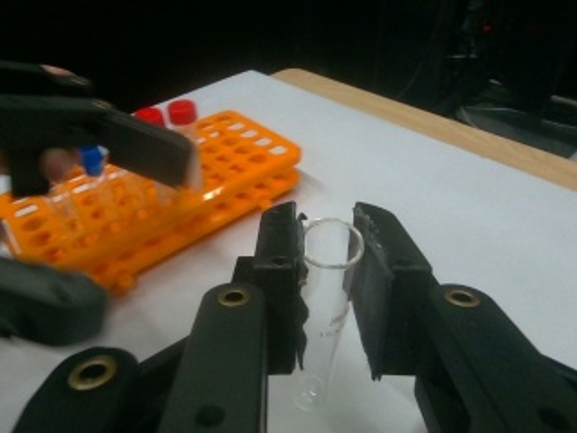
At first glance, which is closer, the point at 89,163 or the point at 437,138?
the point at 89,163

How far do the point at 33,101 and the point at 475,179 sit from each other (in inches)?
15.04

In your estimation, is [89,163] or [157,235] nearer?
[89,163]

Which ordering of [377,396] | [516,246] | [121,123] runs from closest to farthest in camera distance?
[121,123] → [377,396] → [516,246]

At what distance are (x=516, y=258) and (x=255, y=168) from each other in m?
0.23

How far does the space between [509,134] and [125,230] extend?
5.894ft

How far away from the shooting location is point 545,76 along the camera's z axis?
148.5 cm

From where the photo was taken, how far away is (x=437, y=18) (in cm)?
135.8

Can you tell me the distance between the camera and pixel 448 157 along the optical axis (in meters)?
0.43

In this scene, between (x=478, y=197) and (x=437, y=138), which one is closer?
(x=478, y=197)

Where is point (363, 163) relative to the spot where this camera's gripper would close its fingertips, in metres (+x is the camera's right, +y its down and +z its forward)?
(0.074, -0.065, 0.318)

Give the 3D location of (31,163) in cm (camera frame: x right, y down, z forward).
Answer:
(-11.0, -2.3, 16.6)

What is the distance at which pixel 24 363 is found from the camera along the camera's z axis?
259 mm

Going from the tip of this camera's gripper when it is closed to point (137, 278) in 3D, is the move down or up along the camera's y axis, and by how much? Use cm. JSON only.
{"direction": "down", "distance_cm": 4.3}

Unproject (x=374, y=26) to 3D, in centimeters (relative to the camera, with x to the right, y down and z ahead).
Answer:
(32.2, -71.6, 146.8)

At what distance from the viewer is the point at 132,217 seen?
0.972ft

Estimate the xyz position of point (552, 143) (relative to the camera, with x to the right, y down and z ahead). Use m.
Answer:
(1.095, -0.303, 1.621)

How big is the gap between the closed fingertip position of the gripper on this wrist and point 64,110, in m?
0.12

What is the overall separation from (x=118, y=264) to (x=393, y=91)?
1.50 m

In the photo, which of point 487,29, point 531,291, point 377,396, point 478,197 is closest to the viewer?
point 377,396

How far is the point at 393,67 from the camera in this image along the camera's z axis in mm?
1525

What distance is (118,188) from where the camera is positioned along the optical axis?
1.070 ft

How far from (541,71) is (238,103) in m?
1.47

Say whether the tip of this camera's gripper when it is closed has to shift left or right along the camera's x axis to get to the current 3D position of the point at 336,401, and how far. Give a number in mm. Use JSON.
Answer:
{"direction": "right", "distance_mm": 20}

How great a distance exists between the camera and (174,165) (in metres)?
0.18

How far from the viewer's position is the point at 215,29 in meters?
1.29

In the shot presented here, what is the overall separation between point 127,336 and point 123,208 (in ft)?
0.32
